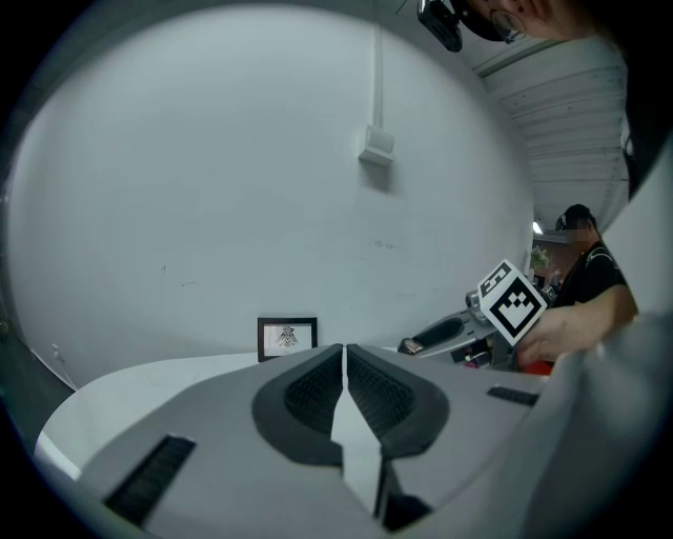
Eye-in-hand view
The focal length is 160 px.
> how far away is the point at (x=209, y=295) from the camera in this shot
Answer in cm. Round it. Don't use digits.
thirty-three centimetres
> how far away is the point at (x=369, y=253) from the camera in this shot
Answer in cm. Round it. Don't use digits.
forty-three centimetres
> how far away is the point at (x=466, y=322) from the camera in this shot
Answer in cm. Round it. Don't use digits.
twenty centimetres
